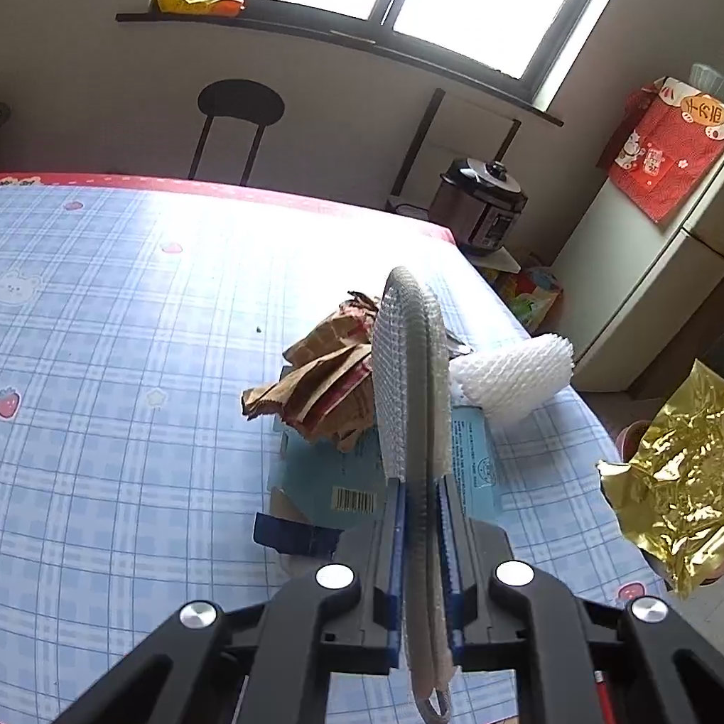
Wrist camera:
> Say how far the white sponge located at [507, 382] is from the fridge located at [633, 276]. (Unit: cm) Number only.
139.5
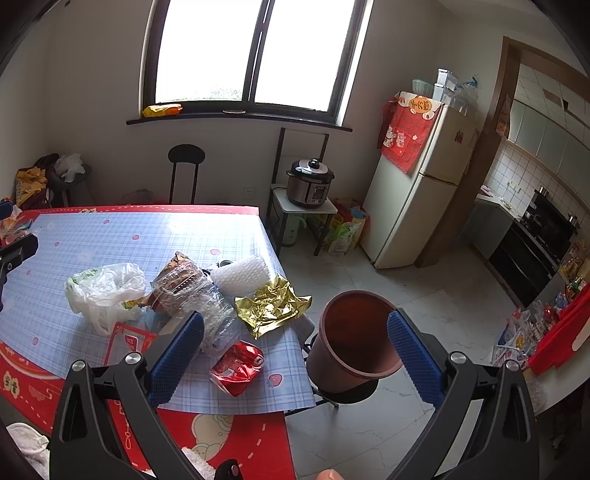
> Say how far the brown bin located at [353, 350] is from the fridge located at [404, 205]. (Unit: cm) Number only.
111.1
